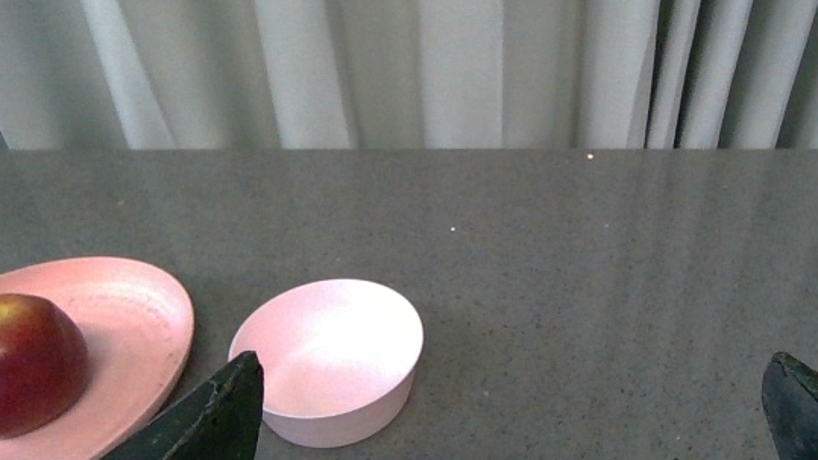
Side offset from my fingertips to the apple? The side offset from the fingertips to the apple works out to 0.265 metres to the left.
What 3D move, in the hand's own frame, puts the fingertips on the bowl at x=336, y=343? In the tool frame, the offset from the fingertips to the bowl at x=336, y=343 is 0.100 metres to the left, 0.216 metres down and 0.259 metres forward.
